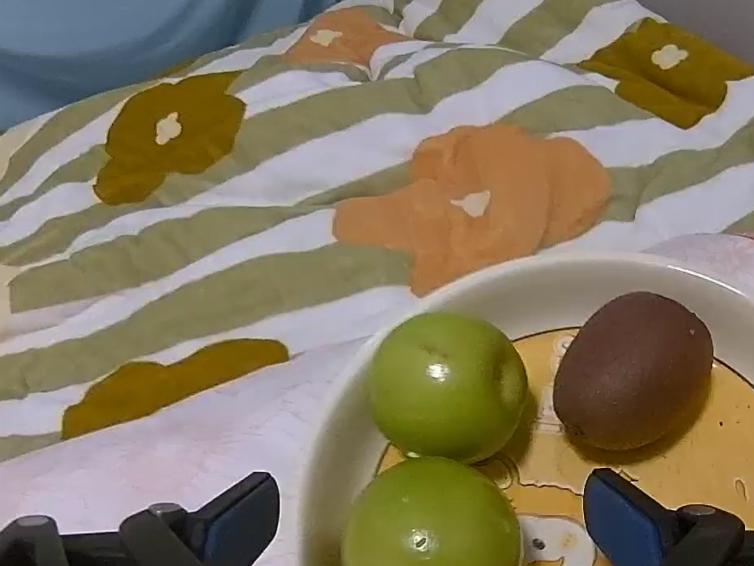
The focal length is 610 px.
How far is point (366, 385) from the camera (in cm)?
21.8
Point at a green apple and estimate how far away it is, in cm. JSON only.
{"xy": [431, 537], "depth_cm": 14.6}
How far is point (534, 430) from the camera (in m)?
0.22
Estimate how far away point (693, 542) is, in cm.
8.9
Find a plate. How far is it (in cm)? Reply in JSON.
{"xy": [746, 456], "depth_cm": 19.6}
